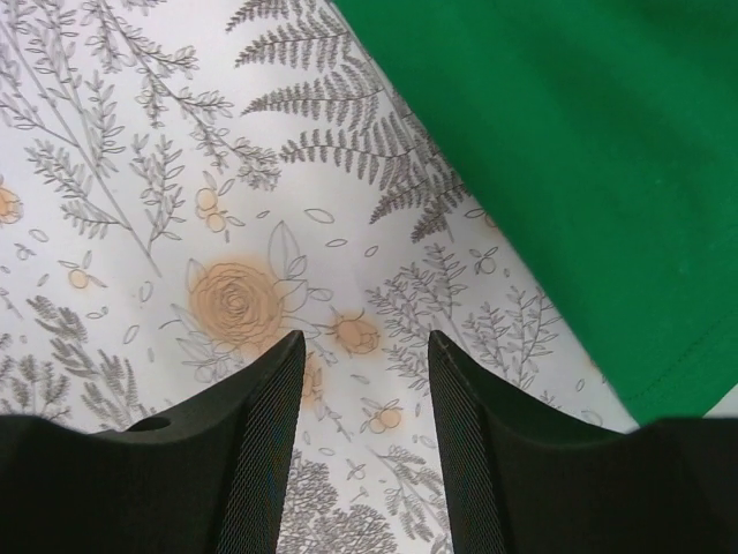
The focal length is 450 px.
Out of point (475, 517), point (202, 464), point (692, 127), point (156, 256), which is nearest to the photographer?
point (202, 464)

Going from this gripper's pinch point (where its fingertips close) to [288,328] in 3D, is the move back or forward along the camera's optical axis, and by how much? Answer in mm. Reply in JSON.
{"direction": "forward", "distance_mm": 57}

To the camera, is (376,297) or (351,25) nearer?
(351,25)

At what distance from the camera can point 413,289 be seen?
0.195 metres

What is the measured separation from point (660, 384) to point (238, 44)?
0.223 meters

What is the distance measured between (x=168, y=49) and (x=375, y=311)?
0.441ft

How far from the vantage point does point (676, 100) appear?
162mm

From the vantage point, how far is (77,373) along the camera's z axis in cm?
22.7

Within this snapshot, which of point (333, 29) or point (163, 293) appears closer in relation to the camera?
point (333, 29)

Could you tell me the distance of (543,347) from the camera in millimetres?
197

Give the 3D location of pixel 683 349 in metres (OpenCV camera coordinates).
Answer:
(0.131, 0.028, 0.187)

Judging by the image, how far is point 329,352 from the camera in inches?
8.20

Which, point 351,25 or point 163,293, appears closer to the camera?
point 351,25

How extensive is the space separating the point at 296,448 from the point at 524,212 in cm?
15.4

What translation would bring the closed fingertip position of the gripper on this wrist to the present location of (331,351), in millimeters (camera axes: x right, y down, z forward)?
(-16, 13, 59)

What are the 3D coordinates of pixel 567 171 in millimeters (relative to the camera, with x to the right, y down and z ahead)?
(76, -42, 172)

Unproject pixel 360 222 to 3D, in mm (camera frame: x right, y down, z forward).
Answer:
(-4, -25, 189)

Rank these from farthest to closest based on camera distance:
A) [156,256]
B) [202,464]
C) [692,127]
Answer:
[156,256] → [692,127] → [202,464]

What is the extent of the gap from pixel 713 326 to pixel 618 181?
0.073 m

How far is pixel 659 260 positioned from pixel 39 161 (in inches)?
10.38

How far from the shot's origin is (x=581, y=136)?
16.8cm

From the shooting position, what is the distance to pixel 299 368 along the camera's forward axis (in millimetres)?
133

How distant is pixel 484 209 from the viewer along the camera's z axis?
0.181 metres

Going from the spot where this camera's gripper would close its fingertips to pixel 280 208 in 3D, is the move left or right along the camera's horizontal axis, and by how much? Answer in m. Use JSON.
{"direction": "left", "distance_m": 0.036}

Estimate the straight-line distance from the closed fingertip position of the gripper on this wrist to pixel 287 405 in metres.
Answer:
0.040

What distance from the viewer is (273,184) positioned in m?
0.188

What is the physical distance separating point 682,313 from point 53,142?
27.3 centimetres
